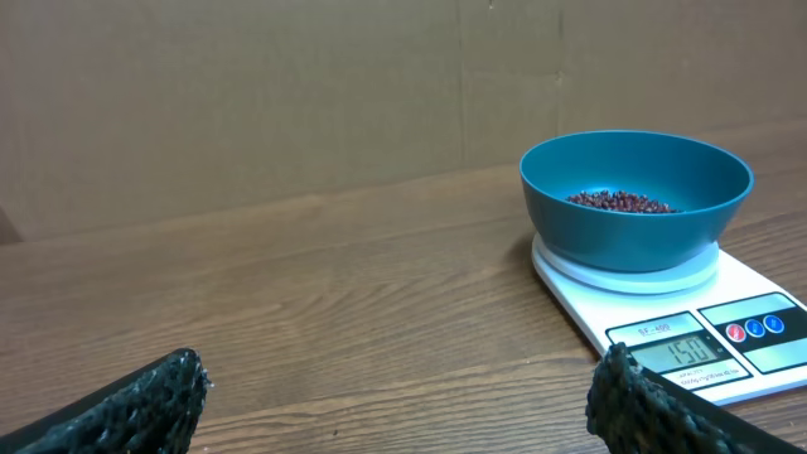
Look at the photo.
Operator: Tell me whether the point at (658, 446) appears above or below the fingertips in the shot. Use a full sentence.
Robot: In the shot, the point at (658, 446) is below the fingertips.
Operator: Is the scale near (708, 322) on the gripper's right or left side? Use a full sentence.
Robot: In this image, the scale near (708, 322) sits on the gripper's right.
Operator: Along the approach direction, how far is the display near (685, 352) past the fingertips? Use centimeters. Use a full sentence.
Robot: Measured along the approach axis, the fingertips are short of the display near (685, 352) by 13.7 cm.
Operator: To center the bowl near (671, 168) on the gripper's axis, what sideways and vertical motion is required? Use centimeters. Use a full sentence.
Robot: To line the gripper up with the bowl near (671, 168) in its own frame, it should move 24.4 cm right and 4.2 cm down.
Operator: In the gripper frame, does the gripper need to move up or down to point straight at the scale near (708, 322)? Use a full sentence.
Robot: To aim directly at the scale near (708, 322), the end effector must shift, in its own frame, down.
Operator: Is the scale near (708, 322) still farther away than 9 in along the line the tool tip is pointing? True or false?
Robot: false
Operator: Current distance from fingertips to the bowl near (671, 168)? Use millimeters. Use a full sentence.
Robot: From the end effector fingertips to the bowl near (671, 168) it is 381 mm.
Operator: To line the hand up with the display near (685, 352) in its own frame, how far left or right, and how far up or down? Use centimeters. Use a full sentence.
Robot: In the gripper's own frame, pointing the fingers straight at the display near (685, 352) calls for a shift of 18.8 cm right and 12.1 cm down.
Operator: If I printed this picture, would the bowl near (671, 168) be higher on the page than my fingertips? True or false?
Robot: True.
